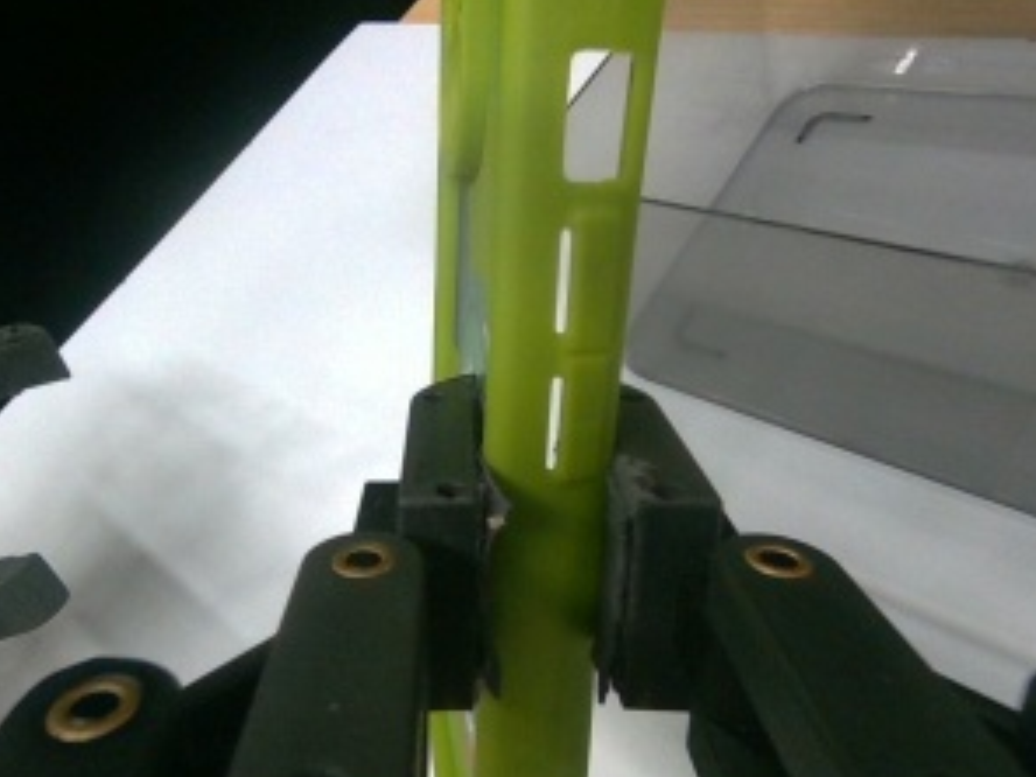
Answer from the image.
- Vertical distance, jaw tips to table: 14.7 centimetres
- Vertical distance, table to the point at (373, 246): 0.0 centimetres
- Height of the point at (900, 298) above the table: 8.5 centimetres
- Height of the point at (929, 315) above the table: 8.2 centimetres
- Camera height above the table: 23.9 centimetres
